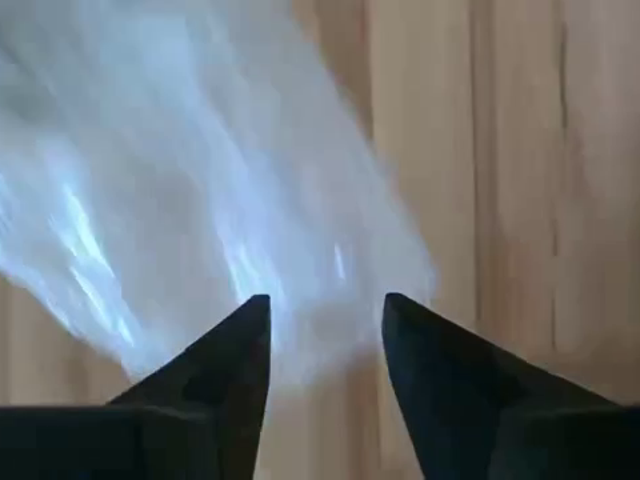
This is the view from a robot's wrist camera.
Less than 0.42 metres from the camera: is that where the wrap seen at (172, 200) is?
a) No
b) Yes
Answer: b
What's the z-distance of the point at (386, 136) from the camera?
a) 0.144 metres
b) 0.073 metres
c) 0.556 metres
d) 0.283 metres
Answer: d
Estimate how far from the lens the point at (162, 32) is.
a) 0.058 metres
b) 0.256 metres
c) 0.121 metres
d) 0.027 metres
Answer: b
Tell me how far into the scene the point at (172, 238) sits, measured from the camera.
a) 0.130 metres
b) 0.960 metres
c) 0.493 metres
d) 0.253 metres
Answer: d
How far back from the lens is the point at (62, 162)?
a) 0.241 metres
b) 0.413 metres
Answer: a
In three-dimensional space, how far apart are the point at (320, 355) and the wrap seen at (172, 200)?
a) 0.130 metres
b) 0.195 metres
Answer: a
